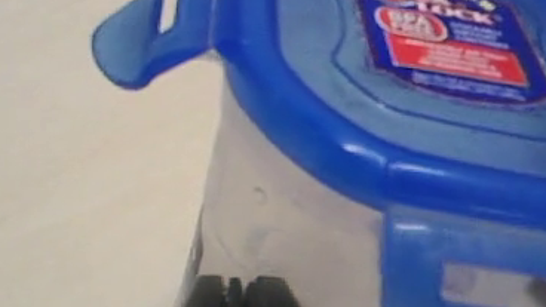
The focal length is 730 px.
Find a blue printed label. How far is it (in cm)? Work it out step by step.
Pixel: (450, 40)
Endpoints: (359, 13), (540, 62)
Apparent span = √((540 - 359)² + (62 - 13)²) = 188 px
Real span ≈ 3.5 cm
Distance = focal length × real span / apparent span = 730 × 3.5 / 188 = 13.6 cm
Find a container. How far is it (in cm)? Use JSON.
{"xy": [442, 128], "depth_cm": 11.6}
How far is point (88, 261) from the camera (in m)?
0.289
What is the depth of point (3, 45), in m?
0.359
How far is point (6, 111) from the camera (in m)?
0.332
